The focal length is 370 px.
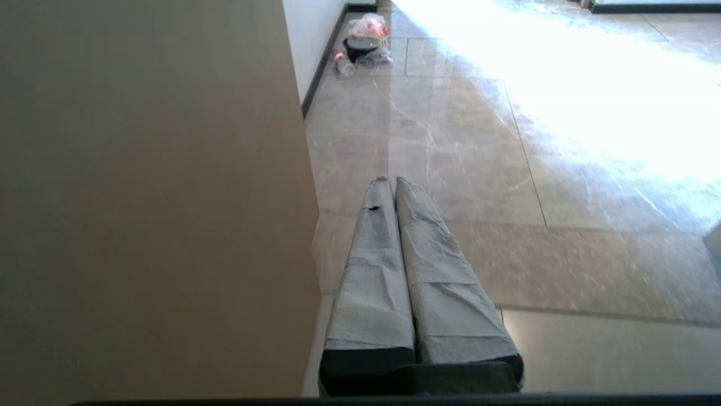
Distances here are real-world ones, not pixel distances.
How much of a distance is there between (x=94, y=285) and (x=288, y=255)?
0.379 m

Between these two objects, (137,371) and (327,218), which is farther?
(327,218)

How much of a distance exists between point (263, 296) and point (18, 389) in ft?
1.046

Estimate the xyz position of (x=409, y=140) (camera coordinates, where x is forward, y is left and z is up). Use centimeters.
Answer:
(125.2, -16.5, 23.1)

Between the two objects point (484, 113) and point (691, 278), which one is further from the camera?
point (484, 113)

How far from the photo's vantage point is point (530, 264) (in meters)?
0.890

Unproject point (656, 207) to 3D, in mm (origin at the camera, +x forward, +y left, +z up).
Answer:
(1001, -811, 2)

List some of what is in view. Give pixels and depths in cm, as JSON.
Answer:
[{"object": "brown door panel", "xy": [146, 197], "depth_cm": 25.0}]

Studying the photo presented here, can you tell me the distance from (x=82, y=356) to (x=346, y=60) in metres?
1.550

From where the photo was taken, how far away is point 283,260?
56.2 cm

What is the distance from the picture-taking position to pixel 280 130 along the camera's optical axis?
1.676 feet

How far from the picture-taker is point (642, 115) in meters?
1.317

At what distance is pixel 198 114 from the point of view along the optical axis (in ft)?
1.015

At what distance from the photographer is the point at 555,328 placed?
77.4cm

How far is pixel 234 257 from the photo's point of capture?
393mm

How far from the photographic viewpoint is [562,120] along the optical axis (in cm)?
130.7

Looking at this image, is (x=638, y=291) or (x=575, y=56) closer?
(x=638, y=291)

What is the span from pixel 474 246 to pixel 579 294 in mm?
254
